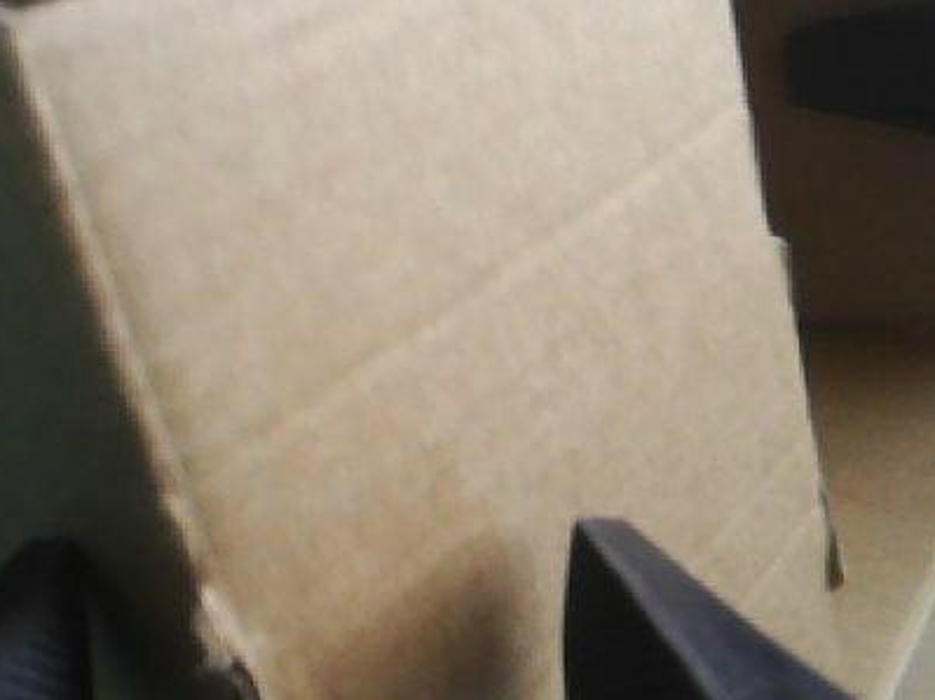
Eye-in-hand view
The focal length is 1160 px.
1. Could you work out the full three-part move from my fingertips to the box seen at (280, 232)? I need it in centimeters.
0.5 to the left, 4.1 up, 0.0 back
